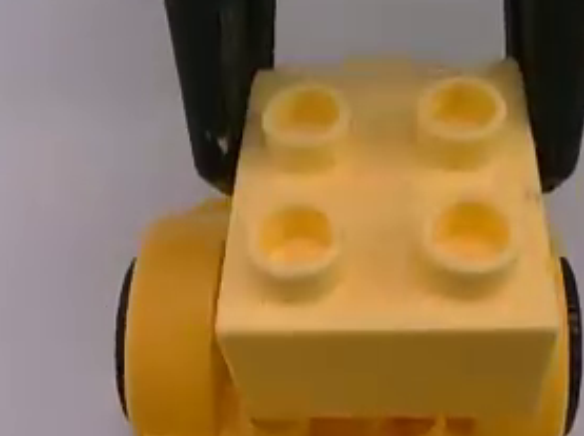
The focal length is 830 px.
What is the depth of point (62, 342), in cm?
13.9
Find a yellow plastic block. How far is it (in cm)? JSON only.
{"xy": [391, 287], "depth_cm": 7.9}
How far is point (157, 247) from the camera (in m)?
0.110
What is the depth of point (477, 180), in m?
0.085
